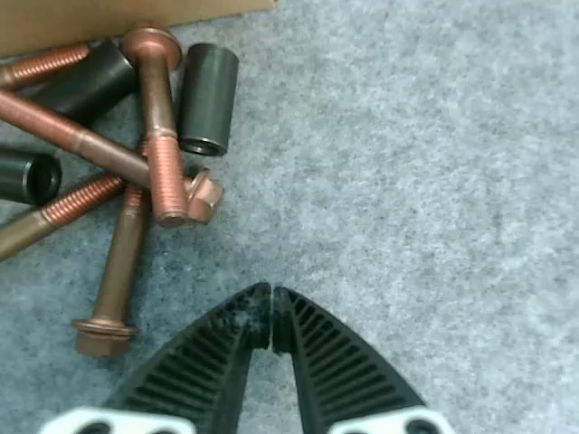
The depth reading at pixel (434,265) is 0.14m.
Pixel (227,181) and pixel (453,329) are 0.09m apart.
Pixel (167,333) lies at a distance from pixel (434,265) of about 0.09m.
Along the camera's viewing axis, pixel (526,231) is 0.14m out.
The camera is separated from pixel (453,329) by 0.14m.
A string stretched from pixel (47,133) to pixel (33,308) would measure 0.06m.
